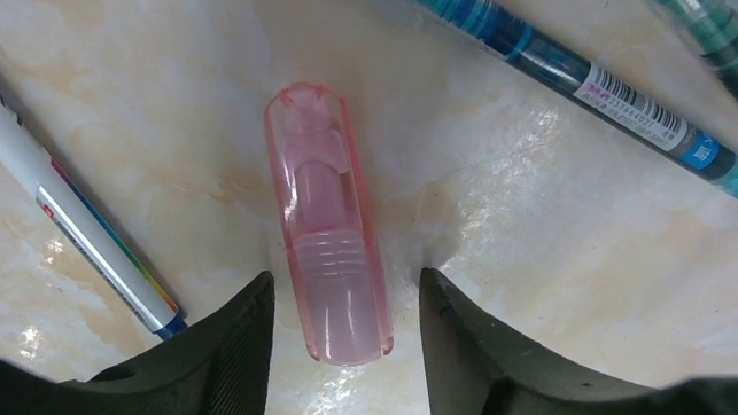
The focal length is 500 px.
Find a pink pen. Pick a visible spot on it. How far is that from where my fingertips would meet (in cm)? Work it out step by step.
Where the fingertips would meet: pixel (350, 281), depth ≈ 14.9 cm
Pink pen: pixel (319, 185), depth ≈ 12.6 cm
Forward = object depth − fingertip depth = 12.6 − 14.9 = -2.3 cm
Right of the fingertips ≈ -0.8 cm
Down from the fingertips ≈ -2.7 cm
Total distance = √(forward² + right² + down²) = √((-2.3)² + (-0.8)² + (-2.7)²) = 3.6 cm
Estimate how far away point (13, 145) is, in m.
0.124
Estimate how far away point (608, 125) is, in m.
0.127
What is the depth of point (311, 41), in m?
0.119
